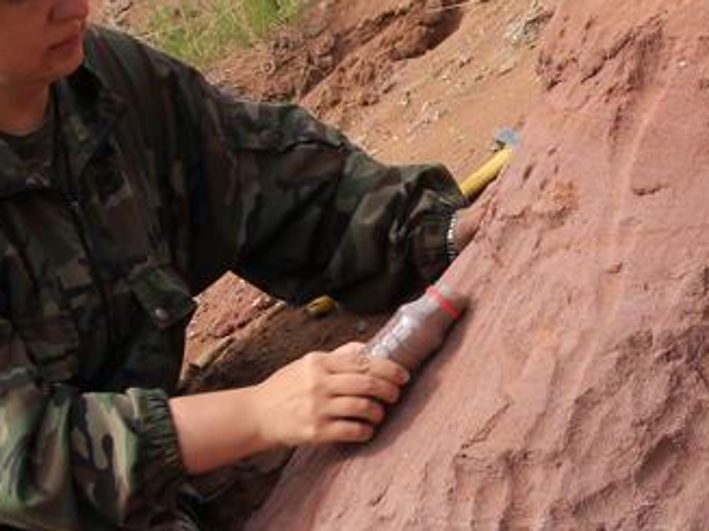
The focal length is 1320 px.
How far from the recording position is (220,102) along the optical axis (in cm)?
296

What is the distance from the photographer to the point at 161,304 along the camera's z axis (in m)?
2.66

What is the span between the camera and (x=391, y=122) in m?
4.44

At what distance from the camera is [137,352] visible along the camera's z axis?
266cm

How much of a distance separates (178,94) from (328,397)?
36.2 inches

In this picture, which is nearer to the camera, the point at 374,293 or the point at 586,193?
the point at 586,193

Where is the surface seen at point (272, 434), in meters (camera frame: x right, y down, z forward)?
(-0.14, 0.29, 2.28)

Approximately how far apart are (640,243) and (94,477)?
39.0 inches

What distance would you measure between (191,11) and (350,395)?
4416 millimetres

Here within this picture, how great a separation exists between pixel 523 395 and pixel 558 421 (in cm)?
7

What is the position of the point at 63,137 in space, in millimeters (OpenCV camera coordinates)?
(-547, -240, 2609)

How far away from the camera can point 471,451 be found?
2.12 meters

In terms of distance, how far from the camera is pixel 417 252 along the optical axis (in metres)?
2.80

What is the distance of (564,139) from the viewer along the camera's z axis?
2335mm

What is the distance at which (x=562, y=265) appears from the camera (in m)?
2.21

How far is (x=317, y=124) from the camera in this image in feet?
9.83

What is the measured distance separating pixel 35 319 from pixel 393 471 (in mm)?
736

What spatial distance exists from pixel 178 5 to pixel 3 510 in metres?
5.04

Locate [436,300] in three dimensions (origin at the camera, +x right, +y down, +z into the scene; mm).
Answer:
(149, 63, 2347)

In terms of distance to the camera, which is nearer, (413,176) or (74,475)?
(74,475)
